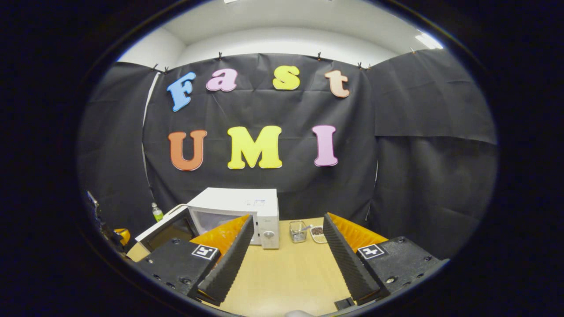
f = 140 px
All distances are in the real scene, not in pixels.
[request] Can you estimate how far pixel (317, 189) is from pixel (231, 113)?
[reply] Somewhere around 83.5 centimetres.
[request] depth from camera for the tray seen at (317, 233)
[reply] Estimated at 68.2 centimetres.
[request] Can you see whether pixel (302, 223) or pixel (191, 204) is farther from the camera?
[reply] Pixel (302, 223) is more distant.
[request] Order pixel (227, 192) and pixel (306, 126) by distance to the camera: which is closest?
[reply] The closer one is pixel (227, 192).
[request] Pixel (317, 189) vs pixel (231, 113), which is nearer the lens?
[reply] Pixel (231, 113) is the nearer one.
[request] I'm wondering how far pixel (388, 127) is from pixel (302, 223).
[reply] I'd say 95.8 centimetres.
